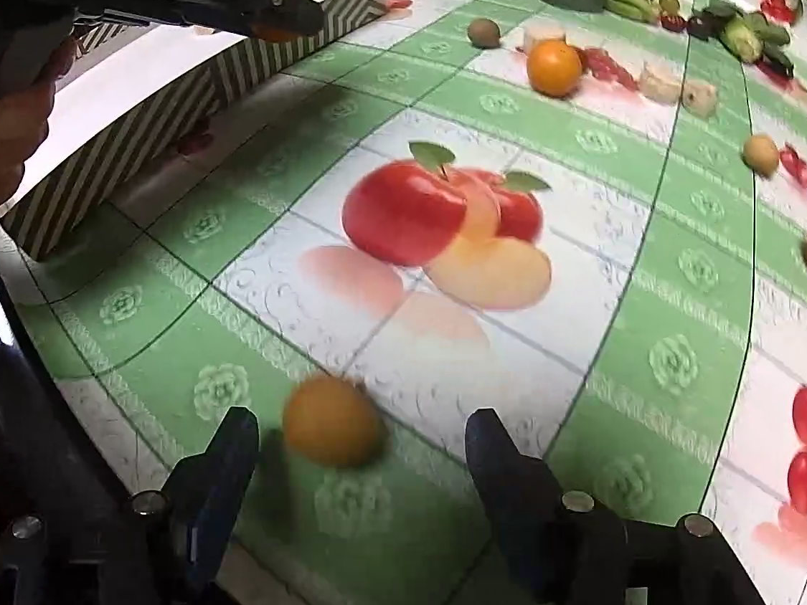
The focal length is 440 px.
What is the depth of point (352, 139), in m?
0.208
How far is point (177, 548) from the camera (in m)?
0.066
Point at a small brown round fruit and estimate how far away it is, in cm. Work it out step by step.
Pixel: (333, 422)
Edge pixels: (288, 400), (381, 447)
Span in pixels = √((381 - 288)² + (447 - 400)²) = 104 px
Actual span ≈ 3.0 cm
Depth = focal length · actual span / span in pixels = 440 · 3.0 / 104 = 12.7 cm
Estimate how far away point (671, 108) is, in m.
0.206
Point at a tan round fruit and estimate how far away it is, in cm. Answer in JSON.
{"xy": [484, 34], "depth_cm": 24.8}
